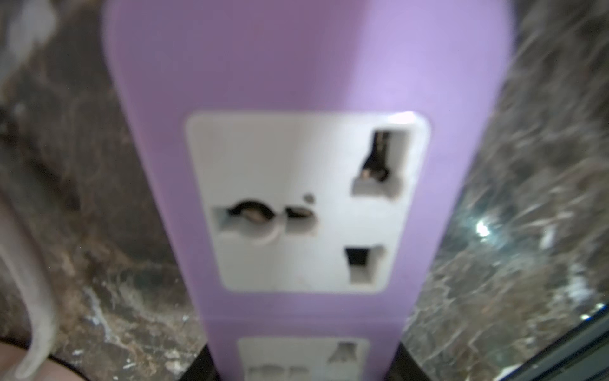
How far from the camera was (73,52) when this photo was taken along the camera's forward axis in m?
0.053

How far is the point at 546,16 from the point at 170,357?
0.662ft

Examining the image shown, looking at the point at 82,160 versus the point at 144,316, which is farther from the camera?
the point at 144,316

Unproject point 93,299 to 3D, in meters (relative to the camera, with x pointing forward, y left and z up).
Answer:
(0.101, 0.100, -0.050)

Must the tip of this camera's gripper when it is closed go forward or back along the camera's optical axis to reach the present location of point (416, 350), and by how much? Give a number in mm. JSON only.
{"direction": "forward", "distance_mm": 21}

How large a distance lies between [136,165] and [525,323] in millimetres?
175

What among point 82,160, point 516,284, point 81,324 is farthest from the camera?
point 81,324

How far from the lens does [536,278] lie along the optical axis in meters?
0.087

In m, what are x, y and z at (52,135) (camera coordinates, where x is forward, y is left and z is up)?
(0.063, 0.075, 0.015)

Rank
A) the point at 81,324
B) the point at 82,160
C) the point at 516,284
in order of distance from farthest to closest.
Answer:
the point at 81,324 → the point at 516,284 → the point at 82,160

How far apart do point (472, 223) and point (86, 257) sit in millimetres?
149

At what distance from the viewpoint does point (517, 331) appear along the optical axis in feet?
0.343

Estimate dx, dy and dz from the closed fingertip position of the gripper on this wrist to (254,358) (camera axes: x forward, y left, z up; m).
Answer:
(-0.038, 0.012, 0.008)

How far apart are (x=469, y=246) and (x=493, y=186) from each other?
0.024 metres

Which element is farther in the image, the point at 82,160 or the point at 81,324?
the point at 81,324

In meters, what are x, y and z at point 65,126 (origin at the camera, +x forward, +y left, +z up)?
(0.062, 0.069, 0.017)

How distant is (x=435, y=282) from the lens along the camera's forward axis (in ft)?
0.292

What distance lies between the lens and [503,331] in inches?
4.12

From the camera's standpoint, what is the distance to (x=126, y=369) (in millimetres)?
134

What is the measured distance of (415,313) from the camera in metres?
0.099

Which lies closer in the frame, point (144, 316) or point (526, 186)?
point (526, 186)

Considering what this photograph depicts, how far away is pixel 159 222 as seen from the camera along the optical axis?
0.077 metres

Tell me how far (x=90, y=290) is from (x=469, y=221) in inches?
6.33

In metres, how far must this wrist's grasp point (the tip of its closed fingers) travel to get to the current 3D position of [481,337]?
0.094

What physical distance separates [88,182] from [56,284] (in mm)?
64

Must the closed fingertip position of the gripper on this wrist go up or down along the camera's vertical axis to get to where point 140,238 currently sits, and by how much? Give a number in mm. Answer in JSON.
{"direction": "up", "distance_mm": 32}

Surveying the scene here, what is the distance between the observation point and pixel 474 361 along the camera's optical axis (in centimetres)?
11.9
